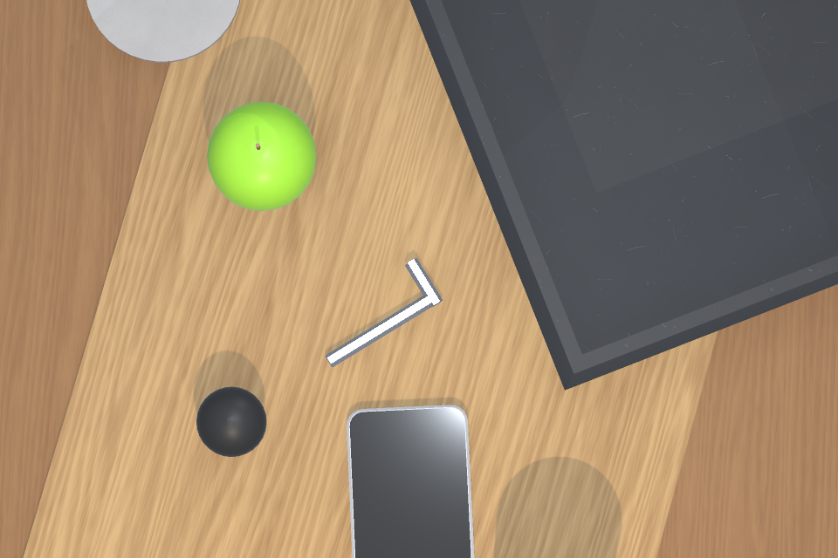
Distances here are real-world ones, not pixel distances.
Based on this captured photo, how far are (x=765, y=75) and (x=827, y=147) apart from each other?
6.0cm

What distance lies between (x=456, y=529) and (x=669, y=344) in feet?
0.569

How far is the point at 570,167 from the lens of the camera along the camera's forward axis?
1769mm

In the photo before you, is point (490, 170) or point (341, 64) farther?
point (341, 64)

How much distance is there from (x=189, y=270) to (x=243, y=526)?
0.162m

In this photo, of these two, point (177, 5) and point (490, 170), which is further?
point (177, 5)

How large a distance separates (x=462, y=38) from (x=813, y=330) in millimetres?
284

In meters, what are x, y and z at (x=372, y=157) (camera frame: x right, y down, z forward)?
(-0.029, -0.076, 1.773)

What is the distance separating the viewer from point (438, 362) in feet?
5.767

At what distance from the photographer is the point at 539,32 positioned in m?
1.779

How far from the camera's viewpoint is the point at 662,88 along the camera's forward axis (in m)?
1.774

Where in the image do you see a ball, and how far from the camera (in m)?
(231, 421), 1.711 m

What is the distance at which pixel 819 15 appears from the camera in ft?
5.837

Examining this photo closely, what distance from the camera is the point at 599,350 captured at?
1638 mm

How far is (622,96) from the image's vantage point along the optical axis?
5.819 ft

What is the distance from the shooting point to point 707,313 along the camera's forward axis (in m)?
1.640

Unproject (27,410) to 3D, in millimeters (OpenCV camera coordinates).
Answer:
(-242, 81, 1759)
